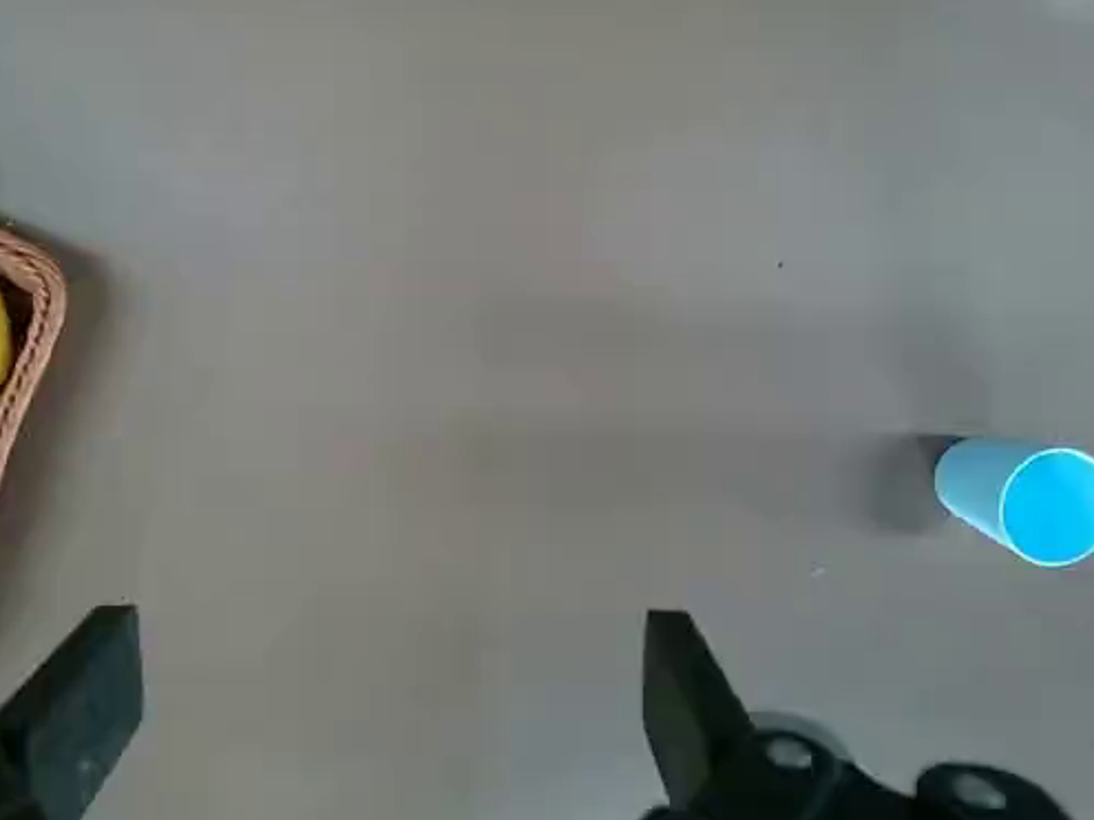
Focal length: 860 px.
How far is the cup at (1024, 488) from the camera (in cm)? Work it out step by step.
True span: about 7.1 cm
Endpoints: (1015, 554), (1031, 444)
Span in pixels = sqrt((1031 - 1015)^2 + (554 - 444)^2) = 111 px
Depth = focal length * true span / span in pixels = 860 * 7.1 / 111 = 55.0 cm
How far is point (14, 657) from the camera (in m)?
0.579
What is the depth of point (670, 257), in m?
0.588
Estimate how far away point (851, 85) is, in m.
0.586
